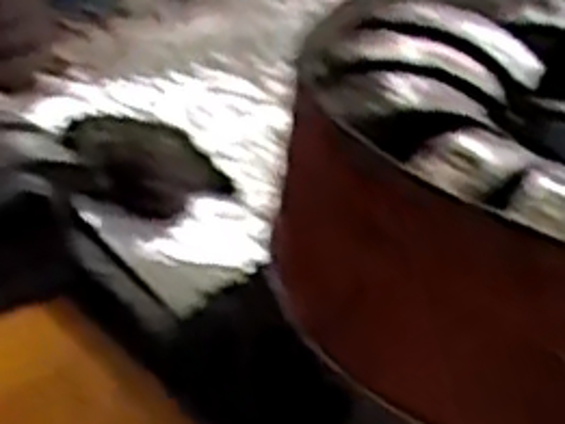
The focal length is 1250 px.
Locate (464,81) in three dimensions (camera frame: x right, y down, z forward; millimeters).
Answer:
(154, -111, 1055)

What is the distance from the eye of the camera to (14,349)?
128.5 centimetres

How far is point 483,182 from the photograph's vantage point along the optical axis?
0.894 metres

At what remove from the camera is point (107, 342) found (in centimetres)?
133.6

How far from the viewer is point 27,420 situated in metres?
1.198

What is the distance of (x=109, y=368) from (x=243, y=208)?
0.338m

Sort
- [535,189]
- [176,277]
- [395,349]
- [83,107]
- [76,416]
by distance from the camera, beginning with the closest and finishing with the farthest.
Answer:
[535,189] → [395,349] → [76,416] → [176,277] → [83,107]

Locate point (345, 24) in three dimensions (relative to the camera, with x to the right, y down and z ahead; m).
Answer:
(0.056, -0.167, 1.121)

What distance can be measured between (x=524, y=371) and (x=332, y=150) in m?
0.227

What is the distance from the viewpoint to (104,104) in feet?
6.193

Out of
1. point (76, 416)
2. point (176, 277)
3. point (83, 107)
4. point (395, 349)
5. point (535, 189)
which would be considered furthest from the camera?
point (83, 107)

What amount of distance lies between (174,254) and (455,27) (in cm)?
55.3

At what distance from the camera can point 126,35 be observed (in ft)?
6.979

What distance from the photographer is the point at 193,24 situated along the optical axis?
200.1cm

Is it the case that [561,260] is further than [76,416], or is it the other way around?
[76,416]

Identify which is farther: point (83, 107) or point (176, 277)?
point (83, 107)

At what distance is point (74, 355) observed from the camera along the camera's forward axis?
50.99 inches

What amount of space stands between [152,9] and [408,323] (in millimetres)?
1493

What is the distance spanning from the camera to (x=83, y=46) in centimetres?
214.0

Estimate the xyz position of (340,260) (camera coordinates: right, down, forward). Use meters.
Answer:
(0.048, 0.040, 1.013)

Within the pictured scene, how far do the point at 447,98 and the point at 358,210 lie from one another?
0.139 metres

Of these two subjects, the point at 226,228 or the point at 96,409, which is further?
the point at 226,228
